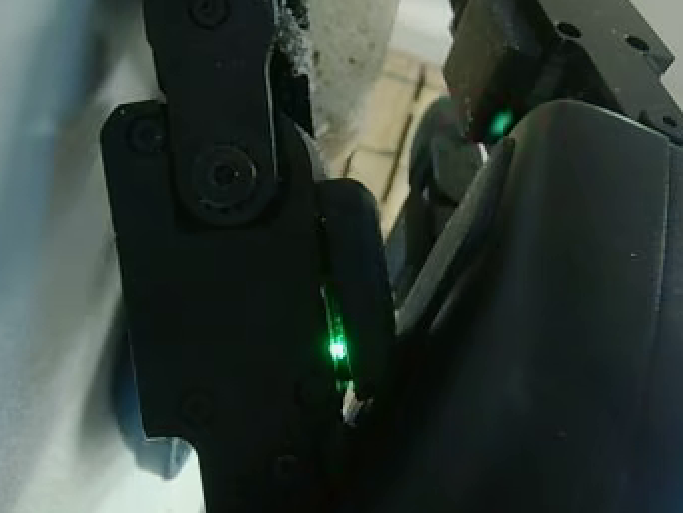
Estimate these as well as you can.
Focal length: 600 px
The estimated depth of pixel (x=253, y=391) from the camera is 0.078 m.
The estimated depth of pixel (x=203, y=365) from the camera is 0.078 m.
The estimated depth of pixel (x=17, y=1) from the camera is 0.060 m.
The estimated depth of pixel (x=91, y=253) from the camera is 0.103 m.
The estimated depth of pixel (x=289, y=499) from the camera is 0.078 m.
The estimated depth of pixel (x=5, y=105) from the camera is 0.064 m.
